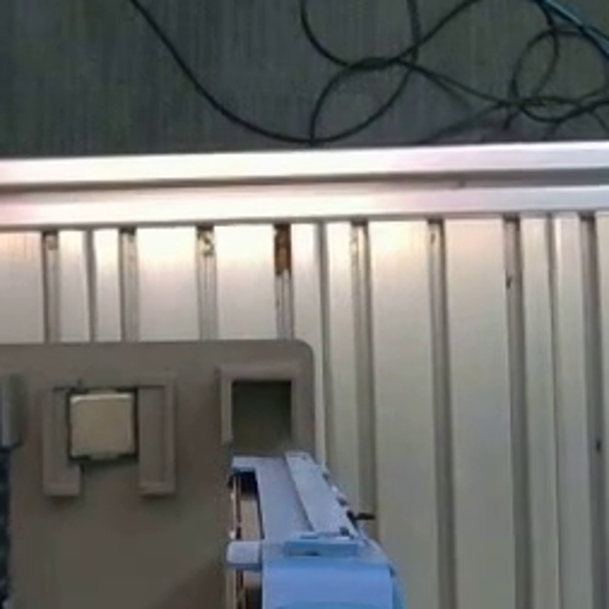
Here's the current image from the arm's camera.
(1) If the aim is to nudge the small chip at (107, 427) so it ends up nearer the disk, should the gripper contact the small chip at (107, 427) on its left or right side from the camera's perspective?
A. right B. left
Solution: B. left
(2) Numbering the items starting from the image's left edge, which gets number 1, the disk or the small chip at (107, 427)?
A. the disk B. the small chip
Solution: B. the small chip
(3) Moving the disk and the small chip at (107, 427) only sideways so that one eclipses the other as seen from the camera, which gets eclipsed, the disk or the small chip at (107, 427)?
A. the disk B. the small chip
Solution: B. the small chip
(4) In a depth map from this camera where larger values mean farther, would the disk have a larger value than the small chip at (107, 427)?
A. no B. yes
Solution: A. no
